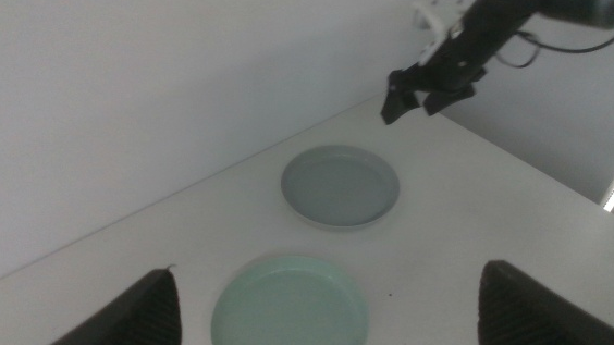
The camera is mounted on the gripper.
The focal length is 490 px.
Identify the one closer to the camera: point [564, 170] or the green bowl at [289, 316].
the green bowl at [289, 316]
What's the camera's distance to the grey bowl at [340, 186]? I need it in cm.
77.0 centimetres
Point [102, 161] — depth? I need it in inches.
26.0 inches
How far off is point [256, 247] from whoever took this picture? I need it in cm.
69.0 centimetres
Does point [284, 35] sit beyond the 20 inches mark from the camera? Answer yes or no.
yes
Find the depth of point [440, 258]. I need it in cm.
66.8 centimetres
